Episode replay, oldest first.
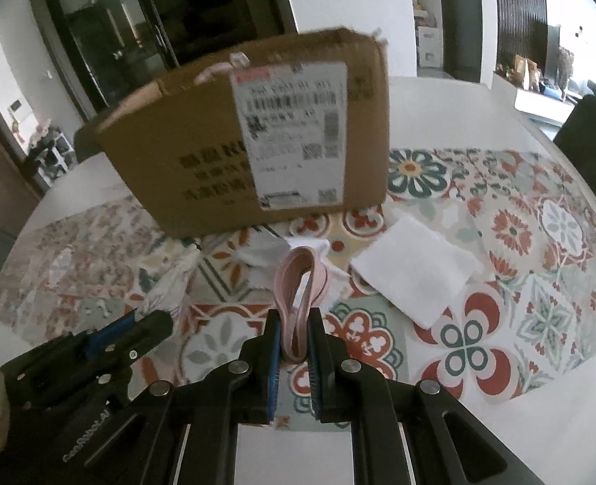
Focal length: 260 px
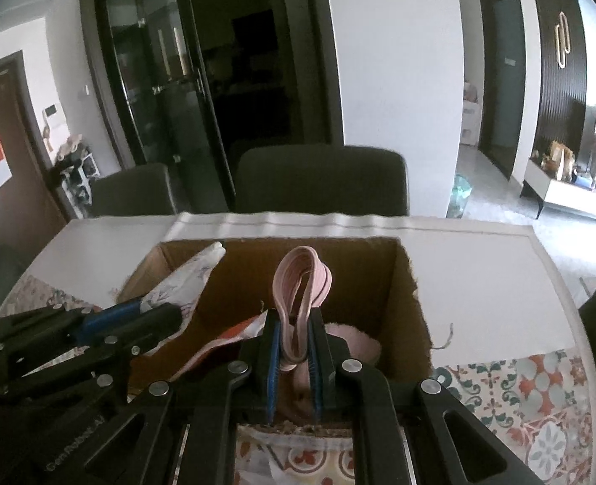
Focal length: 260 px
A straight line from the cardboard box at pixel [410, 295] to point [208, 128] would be 153.2 centimetres long.
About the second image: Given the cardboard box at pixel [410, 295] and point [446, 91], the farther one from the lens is point [446, 91].
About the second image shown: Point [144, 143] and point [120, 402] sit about 195.0 centimetres from each other.
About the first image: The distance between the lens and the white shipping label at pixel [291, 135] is 17.7 centimetres.
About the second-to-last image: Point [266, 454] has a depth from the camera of 13.1 centimetres.
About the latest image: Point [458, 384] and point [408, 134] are 115.9 centimetres apart.
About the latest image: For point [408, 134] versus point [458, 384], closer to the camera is point [458, 384].
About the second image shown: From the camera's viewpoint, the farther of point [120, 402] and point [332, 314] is point [332, 314].
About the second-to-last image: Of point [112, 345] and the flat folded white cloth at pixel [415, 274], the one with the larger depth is the flat folded white cloth at pixel [415, 274].
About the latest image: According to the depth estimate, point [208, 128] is 137.4 centimetres from the camera.
